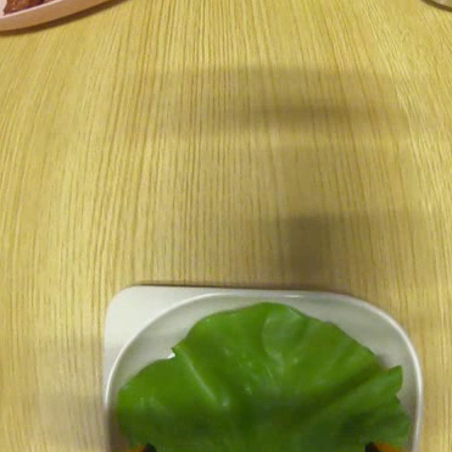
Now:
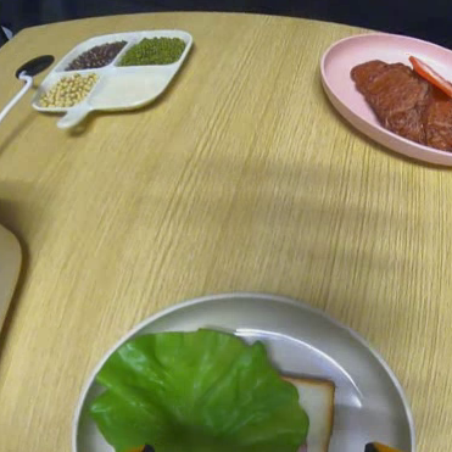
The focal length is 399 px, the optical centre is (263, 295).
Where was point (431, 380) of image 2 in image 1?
[11, 255]
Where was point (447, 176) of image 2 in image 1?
[71, 26]
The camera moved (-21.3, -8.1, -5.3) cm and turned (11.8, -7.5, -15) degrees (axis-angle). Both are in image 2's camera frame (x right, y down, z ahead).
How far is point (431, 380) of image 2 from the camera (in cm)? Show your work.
Match in image 1: (11, 255)
Lens distortion: too large to triangulate
Estimated depth ~ 24.8 cm
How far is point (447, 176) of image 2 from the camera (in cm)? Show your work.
Match in image 1: (71, 26)
Lens distortion: too large to triangulate
Estimated depth ~ 31.0 cm
